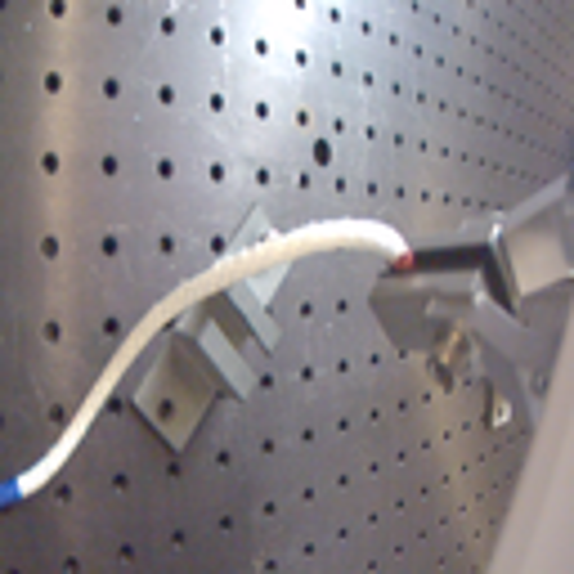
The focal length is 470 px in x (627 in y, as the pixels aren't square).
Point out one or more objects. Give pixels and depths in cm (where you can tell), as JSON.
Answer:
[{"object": "cable", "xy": [195, 289]}, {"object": "bracket", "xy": [208, 360], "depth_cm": 18.0}]

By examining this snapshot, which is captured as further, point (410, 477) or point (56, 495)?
point (410, 477)

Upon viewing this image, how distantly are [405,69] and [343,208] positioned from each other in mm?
90

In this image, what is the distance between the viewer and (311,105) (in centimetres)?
23.5

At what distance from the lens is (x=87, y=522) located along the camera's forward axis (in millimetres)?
172

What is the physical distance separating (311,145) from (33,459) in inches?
6.68

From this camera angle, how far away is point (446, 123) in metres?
0.304

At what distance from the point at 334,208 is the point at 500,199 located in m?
0.178

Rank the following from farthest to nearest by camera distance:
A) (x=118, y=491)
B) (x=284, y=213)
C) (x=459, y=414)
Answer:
1. (x=459, y=414)
2. (x=284, y=213)
3. (x=118, y=491)

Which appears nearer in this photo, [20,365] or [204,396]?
[20,365]

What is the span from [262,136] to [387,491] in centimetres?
17.4

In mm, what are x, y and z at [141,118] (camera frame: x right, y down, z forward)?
(-62, -53, 183)

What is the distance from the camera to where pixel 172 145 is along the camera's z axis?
0.630 ft

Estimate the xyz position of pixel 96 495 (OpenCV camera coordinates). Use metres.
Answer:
(-0.079, 0.063, 0.174)

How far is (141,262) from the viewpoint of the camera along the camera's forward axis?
0.185 metres

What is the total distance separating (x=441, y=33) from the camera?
30.2 cm

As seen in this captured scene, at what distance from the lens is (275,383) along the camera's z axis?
0.740ft

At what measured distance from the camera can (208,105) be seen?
202 mm
